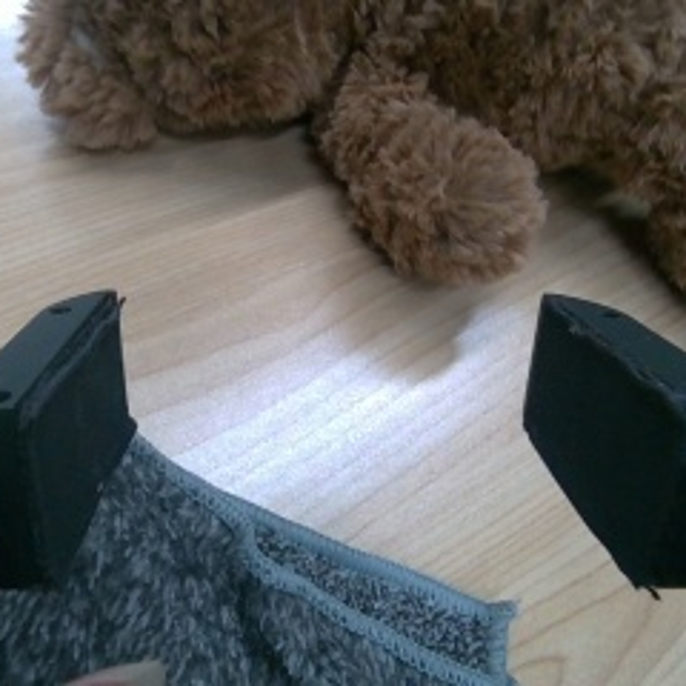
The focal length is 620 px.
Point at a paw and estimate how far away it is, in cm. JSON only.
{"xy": [433, 195], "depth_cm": 18.4}
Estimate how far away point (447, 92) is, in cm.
22.0
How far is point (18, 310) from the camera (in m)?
0.20
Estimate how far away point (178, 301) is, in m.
0.20
